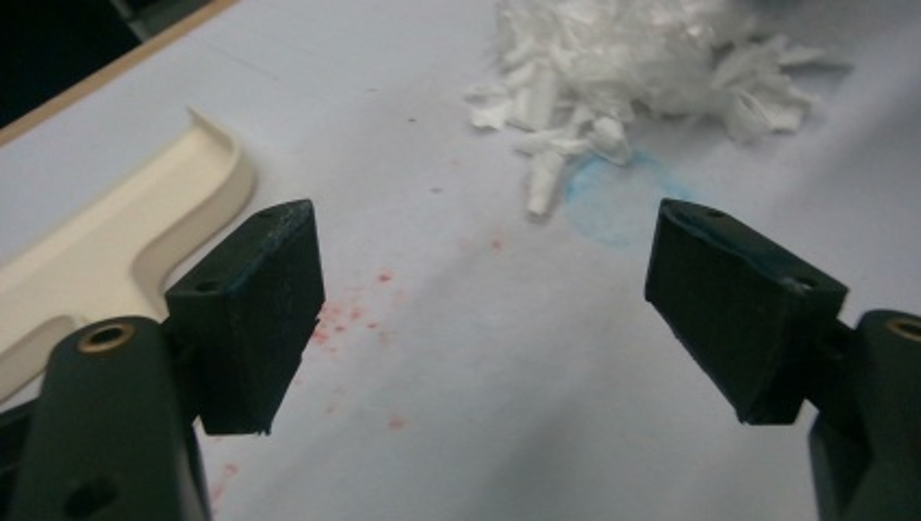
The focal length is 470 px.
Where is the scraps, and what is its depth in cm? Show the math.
Pixel: (639, 66)
Edge pixels: (471, 124), (760, 28)
Size in pixels = sqrt((760 - 471)^2 + (124 - 28)^2) = 305 px
Real size: about 14.5 cm
Distance = focal length * real size / size in pixels = 470 * 14.5 / 305 = 22.3 cm
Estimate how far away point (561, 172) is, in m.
0.198
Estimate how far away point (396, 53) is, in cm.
28.9
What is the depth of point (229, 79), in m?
0.321
